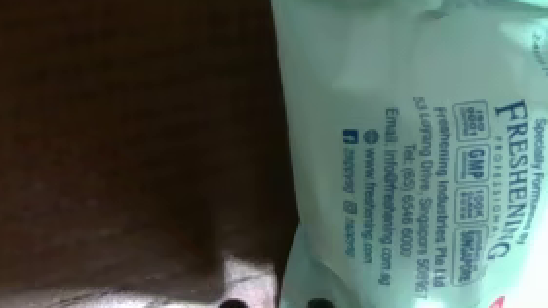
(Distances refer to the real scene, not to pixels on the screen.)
The spot at (307, 51) and the spot at (211, 55) are 0.6 inches apart.
The estimated depth of the spot at (426, 225) from the camera is 3.1 inches.
From where the picture was taken, the spot at (197, 168) is about 3.7 inches away.
The camera sees the spot at (523, 78) at a depth of 3.0 inches.
Measured from the camera, the spot at (307, 51) is 3.0 inches away.
The distance from the camera to the spot at (211, 55) is 3.4 inches.
